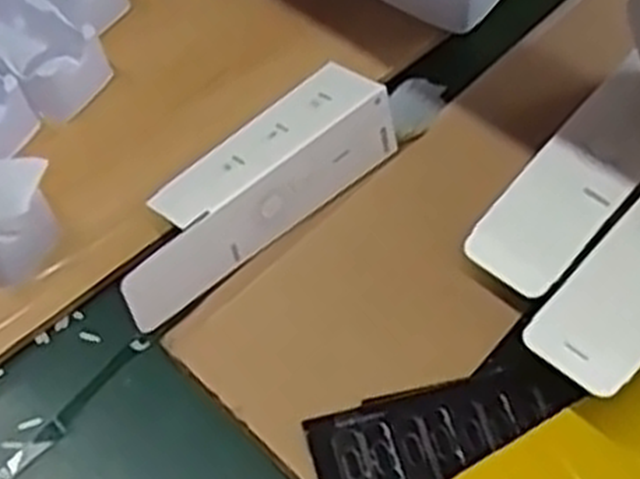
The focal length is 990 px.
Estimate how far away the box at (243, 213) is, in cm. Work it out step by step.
Edge pixels: (121, 285), (385, 90)
Actual size ≈ 23.9 cm
Size in the image = √((385 - 121)² + (285 - 90)²) = 328 px
Distance = focal length · actual size / size in the image = 990 · 23.9 / 328 = 72.1 cm
